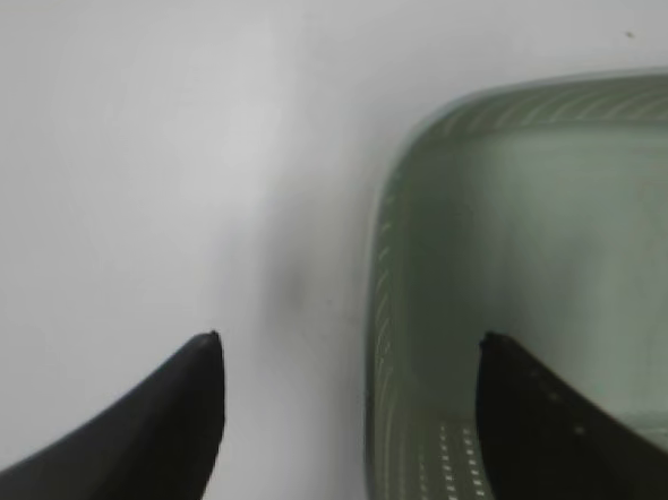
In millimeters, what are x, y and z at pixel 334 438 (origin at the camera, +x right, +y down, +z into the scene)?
(0, 82, 246)

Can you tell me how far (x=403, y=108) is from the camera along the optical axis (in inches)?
8.66

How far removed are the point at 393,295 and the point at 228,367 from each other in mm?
77

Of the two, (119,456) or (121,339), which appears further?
(121,339)

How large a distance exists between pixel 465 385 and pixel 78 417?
166 millimetres

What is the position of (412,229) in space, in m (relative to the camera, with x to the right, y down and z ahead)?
(0.033, -0.009, 0.229)

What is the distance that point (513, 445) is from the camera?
10.0cm

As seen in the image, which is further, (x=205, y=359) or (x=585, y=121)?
(x=585, y=121)

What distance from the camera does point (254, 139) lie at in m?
0.22

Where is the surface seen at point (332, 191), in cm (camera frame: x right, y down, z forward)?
(-0.1, -2.4, 22.6)

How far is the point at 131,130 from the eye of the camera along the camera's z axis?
22.1 cm

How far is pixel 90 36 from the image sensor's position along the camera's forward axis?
8.40 inches

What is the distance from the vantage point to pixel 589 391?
24.2 cm

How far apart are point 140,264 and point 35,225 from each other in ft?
0.14

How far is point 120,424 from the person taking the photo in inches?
3.30

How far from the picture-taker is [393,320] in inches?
9.31

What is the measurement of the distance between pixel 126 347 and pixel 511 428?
0.18 metres

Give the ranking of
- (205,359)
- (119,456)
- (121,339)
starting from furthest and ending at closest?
1. (121,339)
2. (205,359)
3. (119,456)

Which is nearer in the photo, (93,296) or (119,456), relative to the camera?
(119,456)

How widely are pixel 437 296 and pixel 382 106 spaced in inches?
3.23

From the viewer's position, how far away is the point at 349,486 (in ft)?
0.82

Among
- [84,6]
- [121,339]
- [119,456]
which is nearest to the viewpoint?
[119,456]

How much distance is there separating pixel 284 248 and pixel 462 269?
0.07 m
